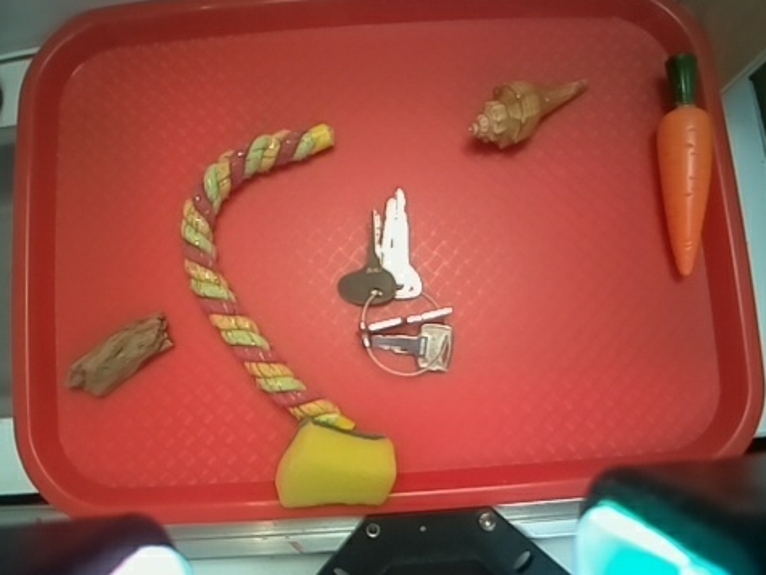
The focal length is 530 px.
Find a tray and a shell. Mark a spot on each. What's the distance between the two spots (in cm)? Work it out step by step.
Tray: pixel (78, 448), depth ≈ 28.8 cm
Shell: pixel (522, 113), depth ≈ 28.0 cm
Offset in the image plane ≈ 30.4 cm
Depth offset = 28.8 - 28.0 = 0.8 cm
Distance = sqrt(offset in the image plane^2 + depth offset^2) = sqrt(30.4^2 + 0.8^2) = 30.4 cm
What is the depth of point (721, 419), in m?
0.286
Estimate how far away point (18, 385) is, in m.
0.277
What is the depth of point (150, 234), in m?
0.299
